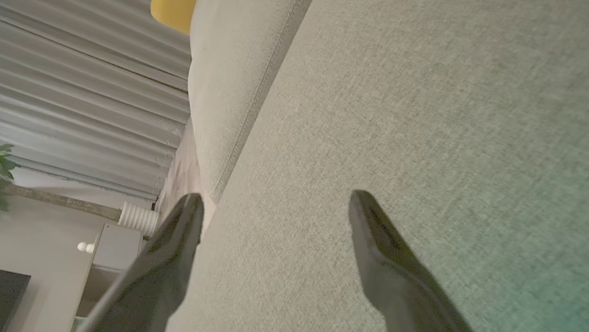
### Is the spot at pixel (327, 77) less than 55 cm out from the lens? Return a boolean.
True

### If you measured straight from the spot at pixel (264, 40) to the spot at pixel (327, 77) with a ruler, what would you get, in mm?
370 mm

